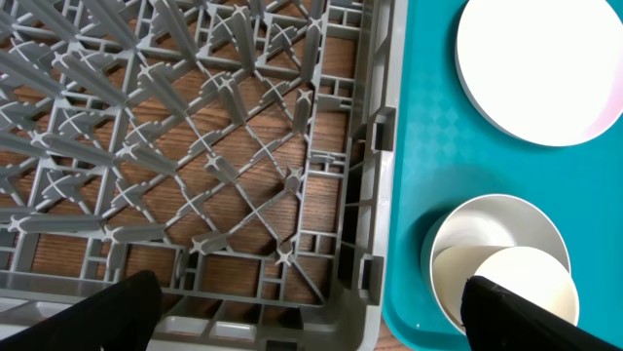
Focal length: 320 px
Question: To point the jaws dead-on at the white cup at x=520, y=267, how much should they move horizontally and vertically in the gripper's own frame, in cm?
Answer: To line the gripper up with the white cup at x=520, y=267 in its own frame, it should move 13.9 cm right and 7.4 cm down.

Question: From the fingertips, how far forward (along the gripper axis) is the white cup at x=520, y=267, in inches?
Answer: 3.6 in ahead.

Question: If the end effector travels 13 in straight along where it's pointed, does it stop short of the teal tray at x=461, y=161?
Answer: no

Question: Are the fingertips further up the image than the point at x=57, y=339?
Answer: Yes.

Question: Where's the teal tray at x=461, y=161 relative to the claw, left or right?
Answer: From what I can see, right.

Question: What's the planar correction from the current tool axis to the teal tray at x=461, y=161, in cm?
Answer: Move the gripper 14.7 cm right and 5.1 cm down.

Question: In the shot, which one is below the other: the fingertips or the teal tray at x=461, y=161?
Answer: In the shot, the fingertips are below the teal tray at x=461, y=161.

